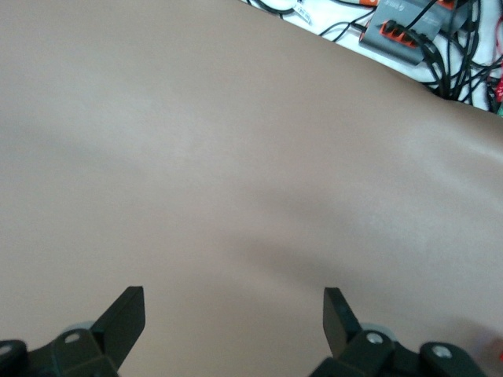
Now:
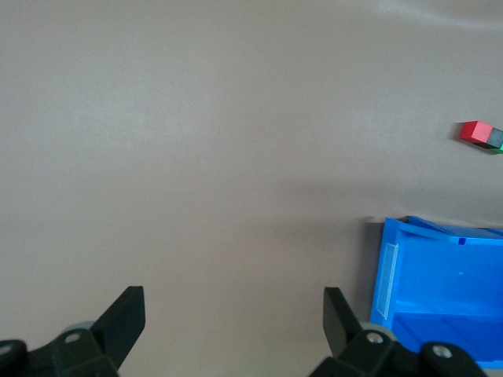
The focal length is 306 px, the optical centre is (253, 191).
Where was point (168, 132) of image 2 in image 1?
[146, 226]
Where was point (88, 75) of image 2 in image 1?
[75, 127]
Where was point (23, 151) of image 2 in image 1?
out of view
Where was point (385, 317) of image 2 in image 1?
out of view
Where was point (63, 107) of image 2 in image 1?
[30, 154]
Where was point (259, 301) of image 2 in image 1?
out of view
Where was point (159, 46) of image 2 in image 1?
[172, 124]
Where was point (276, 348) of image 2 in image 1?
out of view
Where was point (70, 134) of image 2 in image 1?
[26, 188]
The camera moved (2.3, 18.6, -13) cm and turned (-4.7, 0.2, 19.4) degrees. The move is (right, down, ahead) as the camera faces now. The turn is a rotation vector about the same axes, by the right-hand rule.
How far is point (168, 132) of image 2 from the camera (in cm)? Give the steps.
Match in image 1: (146, 226)
Lens distortion: small
Without the rotation = (146, 226) rotated by (4.7, -0.2, -19.4) degrees = (159, 235)
Shift in y = 235 - 132 = 103 px
Pixels from centre = 235 - 191 = 44 px
Depth = (focal length × move down - pixels from centre × move ahead) / shift = (306 × 18.6 - 44 × (-13)) / 103 = (5691.6 - (-572)) / 103 = 6263.6 / 103 = 60.8 cm
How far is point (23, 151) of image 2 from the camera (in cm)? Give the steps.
Match in image 1: out of view, so can't triangulate
Depth ≈ 59.5 cm
